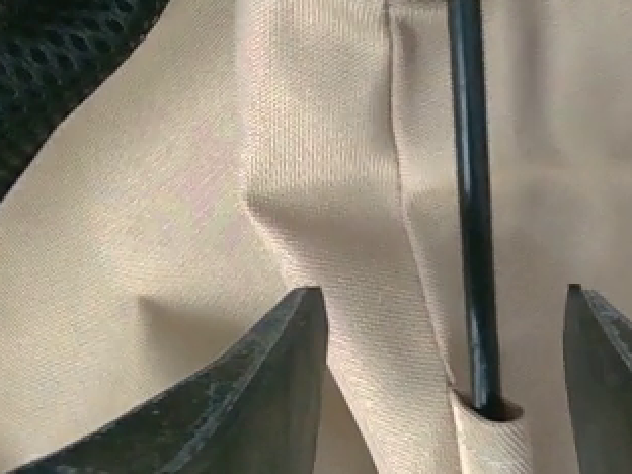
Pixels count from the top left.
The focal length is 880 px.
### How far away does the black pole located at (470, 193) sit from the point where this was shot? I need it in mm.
About 157mm from the camera.

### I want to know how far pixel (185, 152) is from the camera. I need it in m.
The depth is 0.241m.

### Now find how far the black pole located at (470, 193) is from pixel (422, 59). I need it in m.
It comes to 0.026m.

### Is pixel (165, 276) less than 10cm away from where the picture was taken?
no

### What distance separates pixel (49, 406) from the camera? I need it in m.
Approximately 0.298m.

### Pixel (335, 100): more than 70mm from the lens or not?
yes

